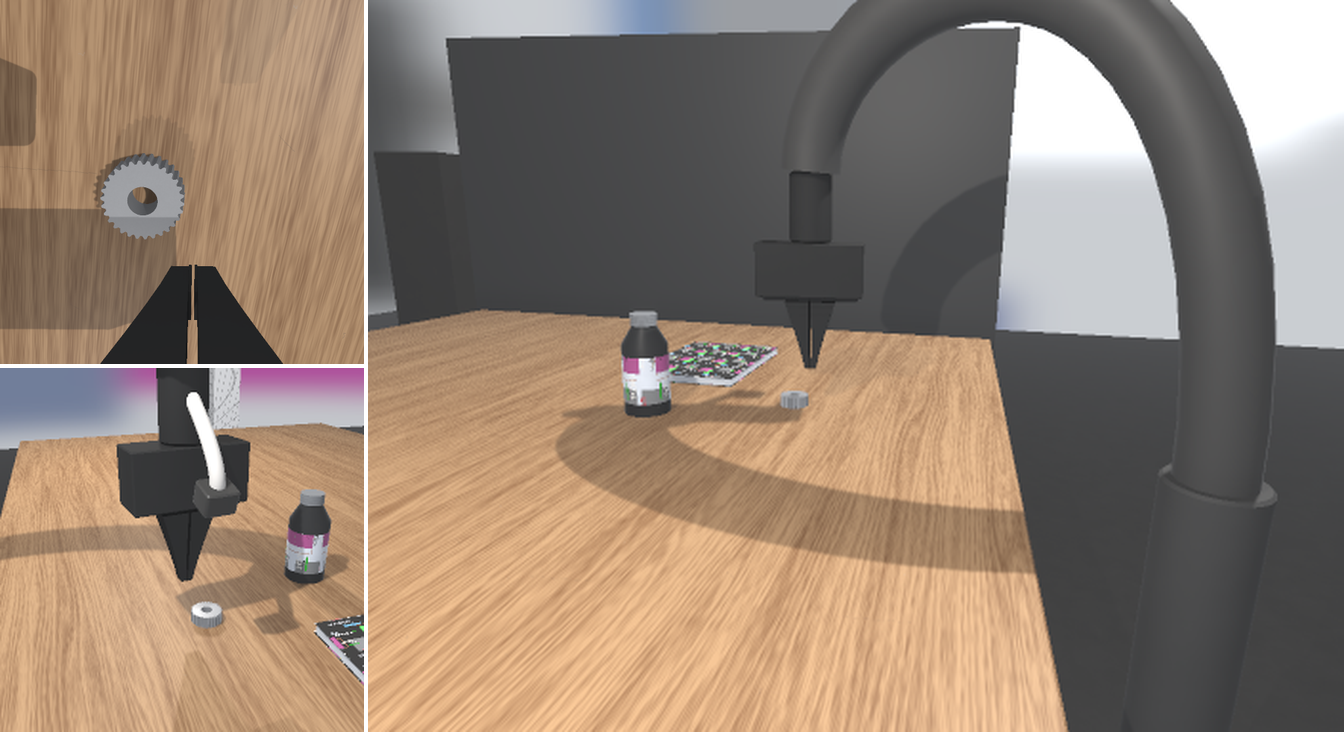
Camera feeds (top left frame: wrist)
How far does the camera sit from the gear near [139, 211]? That's 15.4 centimetres.
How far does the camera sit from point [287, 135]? That's 15.3 centimetres.
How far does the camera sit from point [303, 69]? That's 14.5 centimetres.
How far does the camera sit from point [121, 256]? That's 17.3 centimetres.
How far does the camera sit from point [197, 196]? That's 16.3 centimetres.
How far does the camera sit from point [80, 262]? That's 17.5 centimetres.
